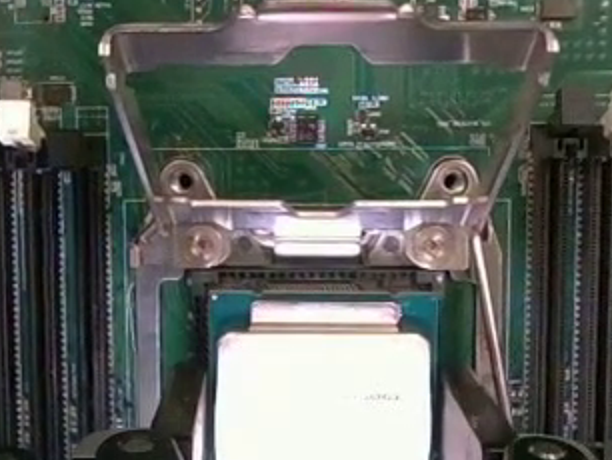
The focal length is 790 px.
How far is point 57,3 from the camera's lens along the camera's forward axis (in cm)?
16.0

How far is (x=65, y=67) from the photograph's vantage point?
162 mm

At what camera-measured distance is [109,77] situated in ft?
0.35

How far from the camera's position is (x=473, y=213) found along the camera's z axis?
0.526 feet

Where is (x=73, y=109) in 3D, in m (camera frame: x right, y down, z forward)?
(-0.049, -0.026, 0.163)

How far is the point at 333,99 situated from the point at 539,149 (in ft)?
0.14

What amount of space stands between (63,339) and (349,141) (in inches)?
2.91

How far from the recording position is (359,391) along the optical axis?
15.4cm

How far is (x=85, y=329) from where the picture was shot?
0.17m

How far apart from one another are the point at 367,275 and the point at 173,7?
0.224 feet

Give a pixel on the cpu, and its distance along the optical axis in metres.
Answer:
[323,429], 0.155 metres

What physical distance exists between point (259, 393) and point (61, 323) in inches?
1.83

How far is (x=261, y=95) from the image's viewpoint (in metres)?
0.16

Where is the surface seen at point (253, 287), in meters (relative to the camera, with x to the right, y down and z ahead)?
(-0.011, 0.011, 0.162)

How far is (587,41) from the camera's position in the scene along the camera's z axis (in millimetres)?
162
